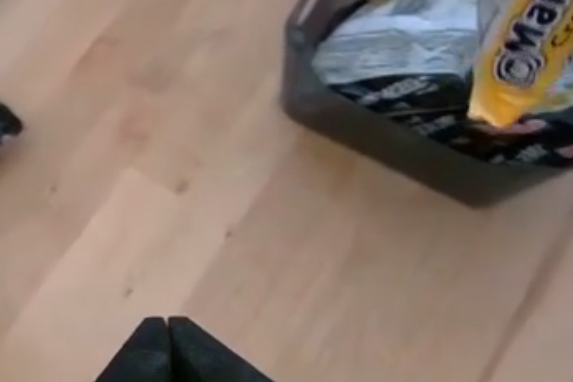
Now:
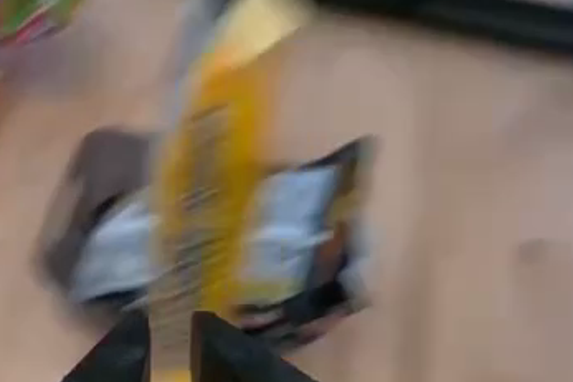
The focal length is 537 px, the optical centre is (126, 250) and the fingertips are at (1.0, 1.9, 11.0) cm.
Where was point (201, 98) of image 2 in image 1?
out of view
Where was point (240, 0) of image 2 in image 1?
out of view
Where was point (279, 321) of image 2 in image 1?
[545, 134]
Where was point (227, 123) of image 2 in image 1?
out of view
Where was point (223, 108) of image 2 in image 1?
out of view
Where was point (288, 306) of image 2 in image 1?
[553, 122]
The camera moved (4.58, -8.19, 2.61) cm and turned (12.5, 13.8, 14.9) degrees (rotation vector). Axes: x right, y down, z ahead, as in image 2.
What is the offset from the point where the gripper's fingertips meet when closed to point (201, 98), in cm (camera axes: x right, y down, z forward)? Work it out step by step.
In image 1: out of view, so can't triangulate
Estimated depth ≈ 12.3 cm
Right of the camera = (x - centre x) · depth / focal length = (201 - 126) · 12.3 / 537 = 1.7 cm
Down from the camera = (y - centre y) · depth / focal length = (98 - 250) · 12.3 / 537 = -3.5 cm
Offset = (right, down, depth) - fingertips = (1.7, -3.5, 12.3) - (1.0, 1.9, 11.0) = (0.7, -5.4, 1.3) cm
If I closed now, would that point be between the fingertips? no
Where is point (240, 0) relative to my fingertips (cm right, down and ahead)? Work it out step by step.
In image 1: out of view, so can't triangulate
Estimated depth ≈ 12.7 cm
Right of the camera = (x - centre x) · depth / focal length = (240 - 126) · 12.7 / 537 = 2.7 cm
Down from the camera = (y - centre y) · depth / focal length = (0 - 250) · 12.7 / 537 = -5.9 cm
Offset = (right, down, depth) - fingertips = (2.7, -5.9, 12.7) - (1.0, 1.9, 11.0) = (1.7, -7.8, 1.7) cm
If I closed now, would that point be between the fingertips? no
